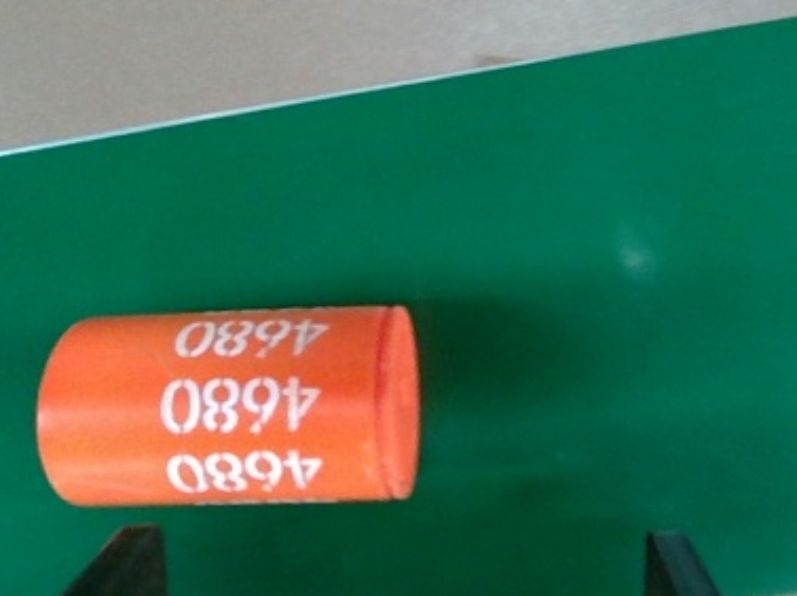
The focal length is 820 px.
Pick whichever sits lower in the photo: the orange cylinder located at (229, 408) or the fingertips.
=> The fingertips are lower in the photo.
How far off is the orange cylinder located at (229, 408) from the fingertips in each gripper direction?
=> Looks like 4.0 centimeters to the left, 2.5 centimeters up and 1.6 centimeters forward.
